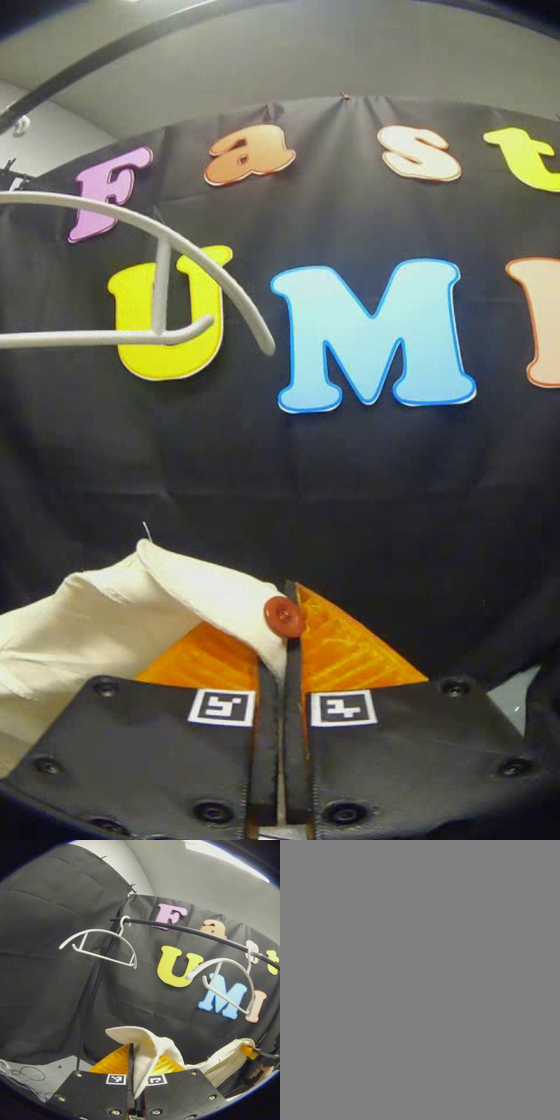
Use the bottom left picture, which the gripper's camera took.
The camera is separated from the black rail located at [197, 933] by 0.350 meters.
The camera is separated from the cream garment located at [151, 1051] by 0.099 meters.
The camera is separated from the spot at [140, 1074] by 0.072 meters.
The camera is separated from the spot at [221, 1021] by 0.738 meters.
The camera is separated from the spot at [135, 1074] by 0.073 meters.
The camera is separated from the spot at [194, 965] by 0.848 meters.
